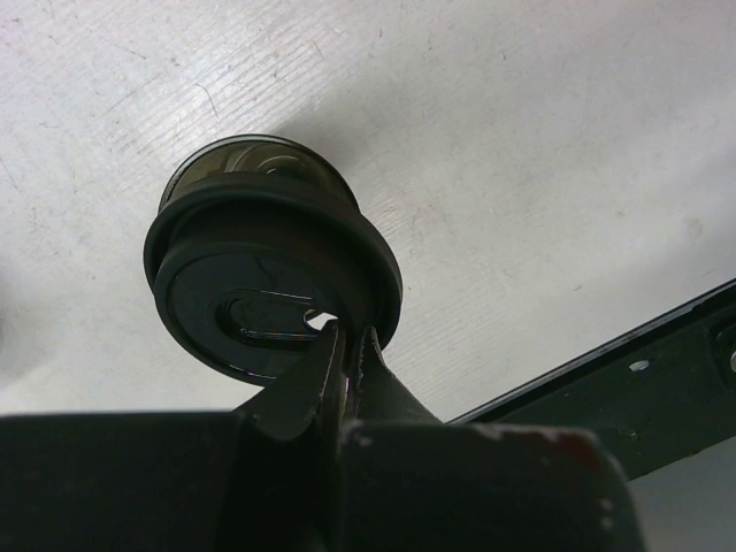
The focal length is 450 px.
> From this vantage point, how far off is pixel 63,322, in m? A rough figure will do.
0.31 m.
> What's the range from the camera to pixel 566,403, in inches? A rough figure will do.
14 in.
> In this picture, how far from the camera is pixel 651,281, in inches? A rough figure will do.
13 in.
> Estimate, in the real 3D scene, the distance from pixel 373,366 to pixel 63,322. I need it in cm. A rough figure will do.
29 cm.
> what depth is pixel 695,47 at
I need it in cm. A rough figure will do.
26 cm.
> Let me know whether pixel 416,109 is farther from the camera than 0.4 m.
No.
